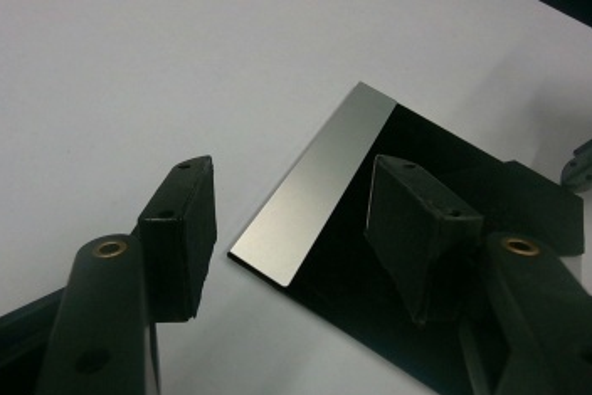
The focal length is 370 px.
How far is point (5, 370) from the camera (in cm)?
6.0
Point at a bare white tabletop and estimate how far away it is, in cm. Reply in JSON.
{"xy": [81, 83], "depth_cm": 19.8}
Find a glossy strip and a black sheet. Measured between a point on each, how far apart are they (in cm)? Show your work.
Glossy strip: pixel (318, 190), depth ≈ 19.1 cm
Black sheet: pixel (436, 158), depth ≈ 22.5 cm
Gap across the image ≈ 8.0 cm
Depth gap = 22.5 − 19.1 = 3.4 cm
Straight-line distance = √(gap across the image² + depth gap²) = √(8.0² + 3.4²) = 8.7 cm
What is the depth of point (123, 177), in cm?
17.0
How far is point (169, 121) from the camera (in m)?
0.20
